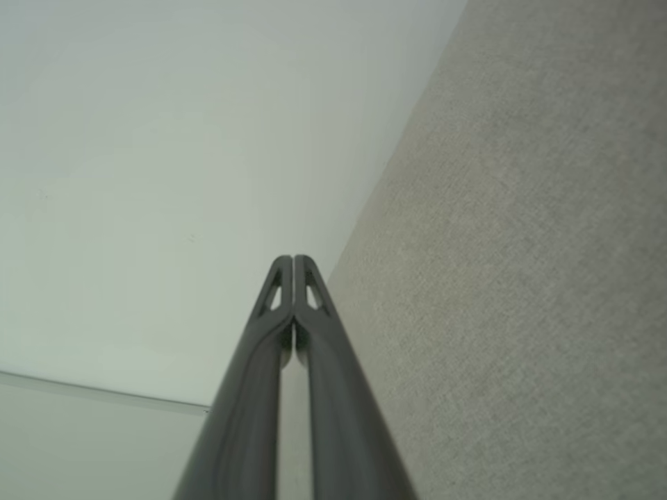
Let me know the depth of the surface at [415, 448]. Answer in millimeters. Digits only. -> 233
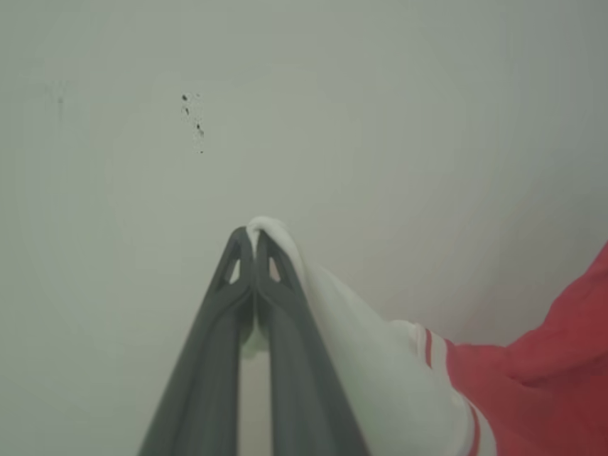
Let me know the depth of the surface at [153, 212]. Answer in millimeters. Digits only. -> 357
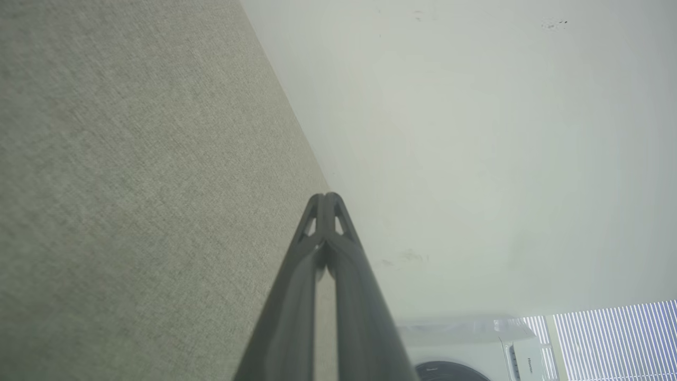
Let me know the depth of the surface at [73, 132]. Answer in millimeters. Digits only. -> 121
